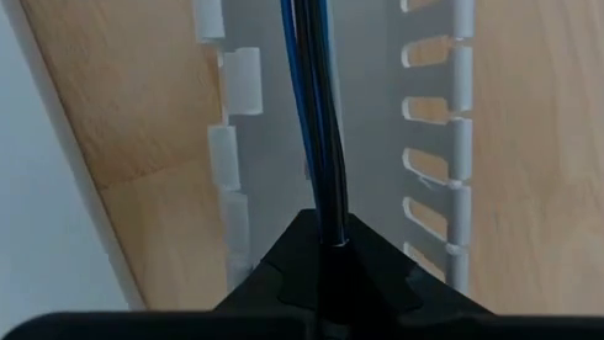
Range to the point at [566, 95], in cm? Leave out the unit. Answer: 13.2
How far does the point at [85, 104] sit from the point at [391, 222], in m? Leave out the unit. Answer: 0.100
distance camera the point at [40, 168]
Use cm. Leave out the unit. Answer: 11.2
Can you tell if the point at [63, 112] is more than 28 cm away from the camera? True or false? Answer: false
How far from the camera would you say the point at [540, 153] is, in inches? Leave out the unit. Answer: 5.3
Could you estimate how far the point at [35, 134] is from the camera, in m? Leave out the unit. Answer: 0.110
